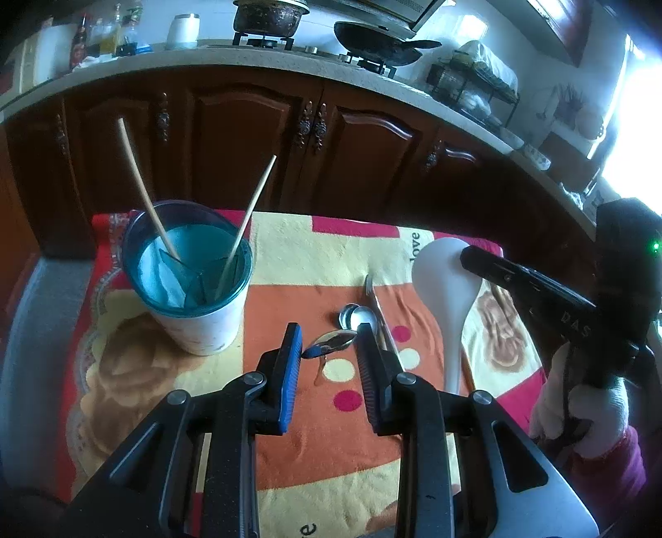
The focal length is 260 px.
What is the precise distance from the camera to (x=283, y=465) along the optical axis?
0.677 ft

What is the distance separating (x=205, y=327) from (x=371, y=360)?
163mm

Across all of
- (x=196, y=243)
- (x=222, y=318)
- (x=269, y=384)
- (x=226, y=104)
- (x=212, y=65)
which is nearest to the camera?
(x=269, y=384)

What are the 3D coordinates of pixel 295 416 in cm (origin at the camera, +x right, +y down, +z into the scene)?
(-3.5, 16.1, 24.8)

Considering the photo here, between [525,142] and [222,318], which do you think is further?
[525,142]

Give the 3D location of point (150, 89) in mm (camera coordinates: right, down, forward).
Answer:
(-458, -472, 411)

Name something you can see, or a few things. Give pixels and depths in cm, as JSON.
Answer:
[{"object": "towel", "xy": [289, 248], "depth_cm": 37.5}]

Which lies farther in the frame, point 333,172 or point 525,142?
point 525,142

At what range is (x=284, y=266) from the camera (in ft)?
1.215

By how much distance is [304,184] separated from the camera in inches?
30.52

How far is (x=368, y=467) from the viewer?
0.730ft

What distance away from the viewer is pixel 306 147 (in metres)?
0.679

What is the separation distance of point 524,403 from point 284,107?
870 millimetres

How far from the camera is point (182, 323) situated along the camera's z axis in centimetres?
18.1

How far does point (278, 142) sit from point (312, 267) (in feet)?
1.510

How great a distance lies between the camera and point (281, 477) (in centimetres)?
19.6

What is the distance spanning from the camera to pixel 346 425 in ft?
0.836

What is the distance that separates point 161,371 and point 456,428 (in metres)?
0.295
